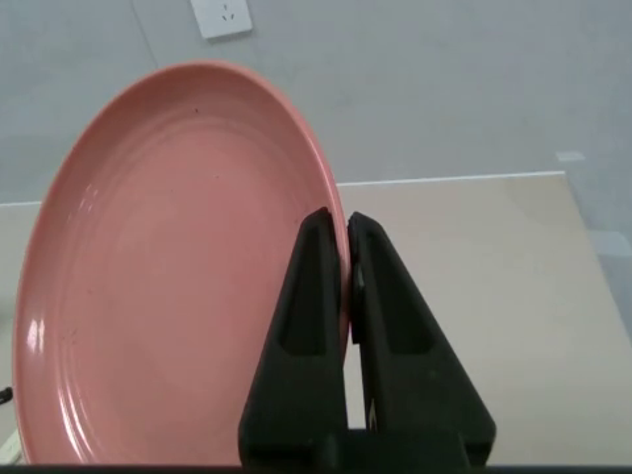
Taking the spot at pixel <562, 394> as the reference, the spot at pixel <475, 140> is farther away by 271 mm.
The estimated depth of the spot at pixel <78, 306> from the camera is 181 mm.
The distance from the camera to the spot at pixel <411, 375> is 74 mm.
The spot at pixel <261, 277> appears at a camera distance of 143 mm.
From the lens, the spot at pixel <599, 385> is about 363 mm away.
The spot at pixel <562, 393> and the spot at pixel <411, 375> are 365 mm apart.
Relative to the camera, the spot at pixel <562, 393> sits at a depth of 365 mm.
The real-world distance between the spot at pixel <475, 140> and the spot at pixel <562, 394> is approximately 387 mm.
